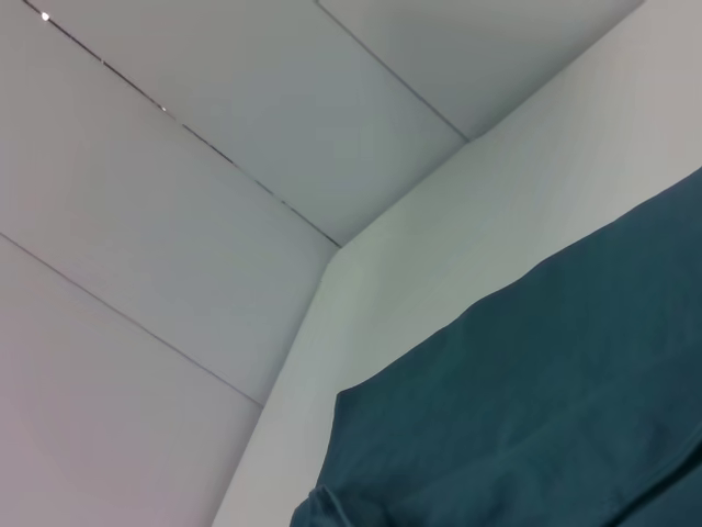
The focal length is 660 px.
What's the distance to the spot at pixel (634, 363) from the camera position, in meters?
0.439 meters.
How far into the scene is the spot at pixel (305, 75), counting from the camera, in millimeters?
1026 millimeters.
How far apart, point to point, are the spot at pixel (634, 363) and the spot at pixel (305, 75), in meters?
0.736 meters.
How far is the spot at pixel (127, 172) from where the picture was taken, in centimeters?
107.2 centimeters.
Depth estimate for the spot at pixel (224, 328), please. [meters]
1.088 meters.
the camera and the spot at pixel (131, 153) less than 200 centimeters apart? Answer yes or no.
Yes.
